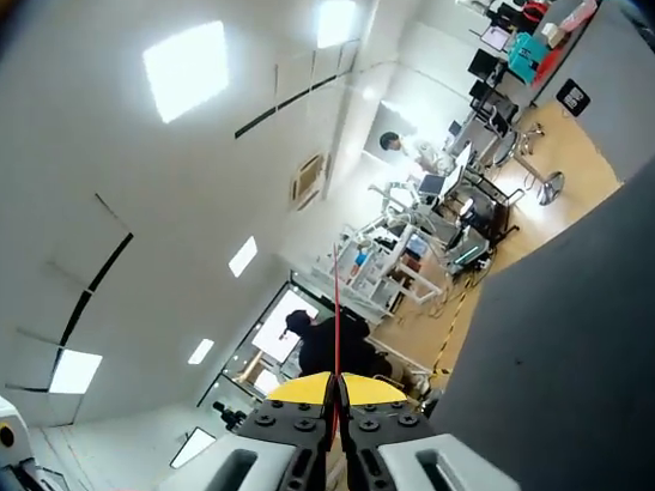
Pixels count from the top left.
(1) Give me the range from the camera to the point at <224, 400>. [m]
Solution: approx. 4.724 m
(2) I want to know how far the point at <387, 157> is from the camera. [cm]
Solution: approx. 572.4 cm
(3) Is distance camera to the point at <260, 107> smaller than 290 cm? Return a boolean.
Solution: true
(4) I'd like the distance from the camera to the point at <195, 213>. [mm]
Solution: approx. 2251 mm
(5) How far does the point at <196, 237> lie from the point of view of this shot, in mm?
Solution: approx. 2472 mm
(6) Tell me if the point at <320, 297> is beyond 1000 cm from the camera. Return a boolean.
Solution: false
